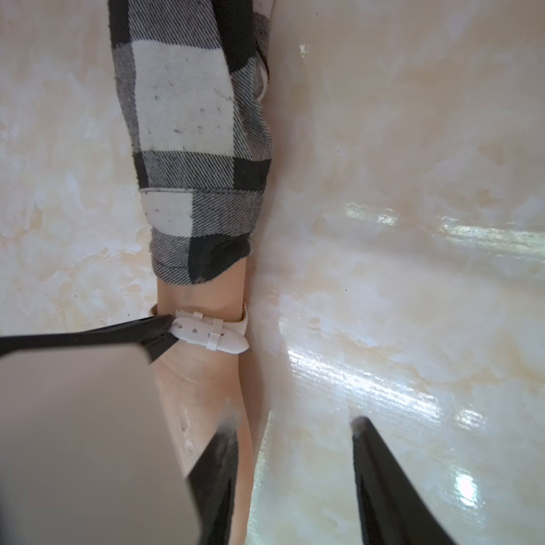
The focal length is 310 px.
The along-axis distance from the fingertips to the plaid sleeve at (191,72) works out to 8.1 centimetres.
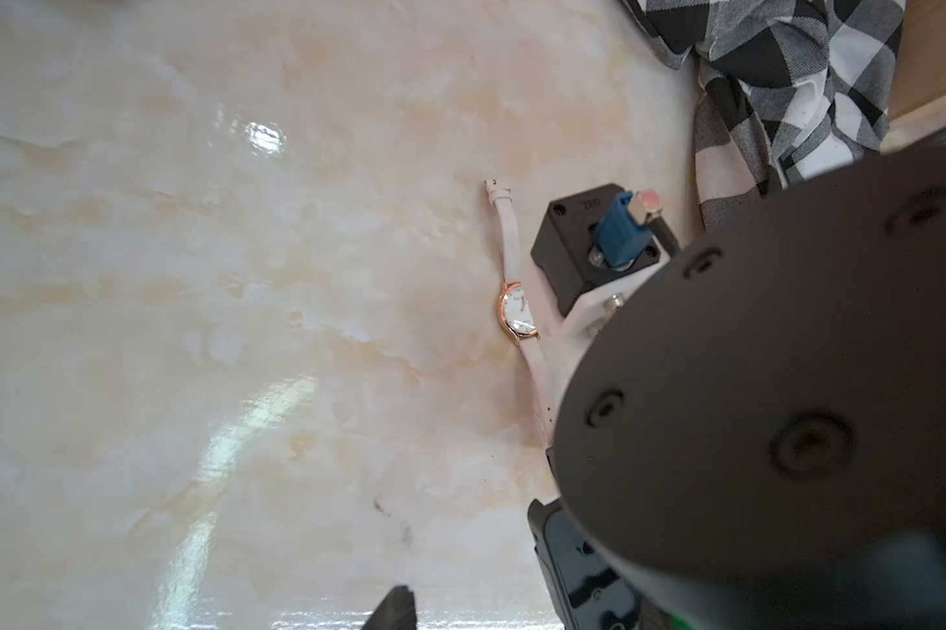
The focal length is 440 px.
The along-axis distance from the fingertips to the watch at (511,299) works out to 18.2 centimetres.
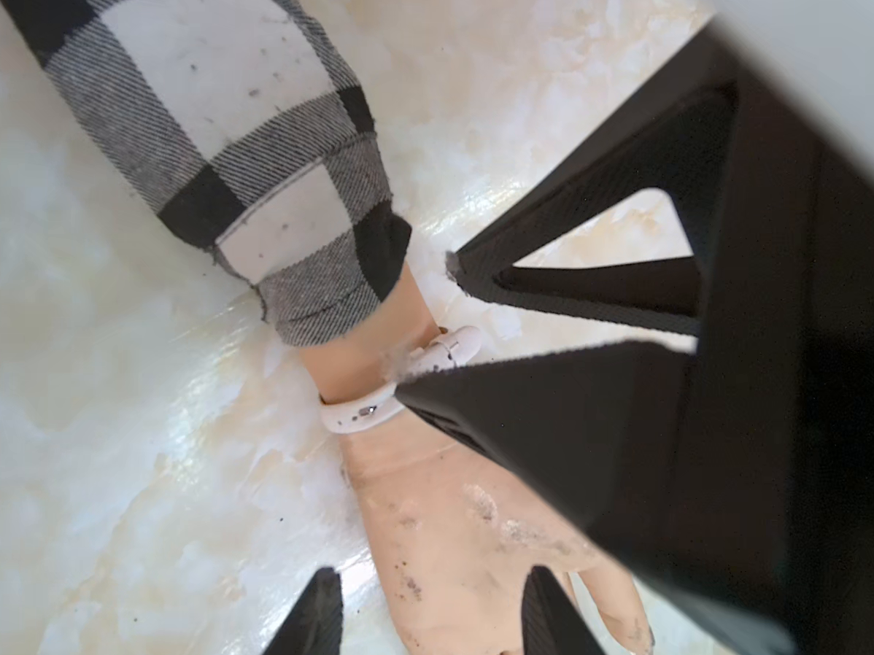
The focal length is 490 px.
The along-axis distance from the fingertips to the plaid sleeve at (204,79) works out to 6.6 centimetres.
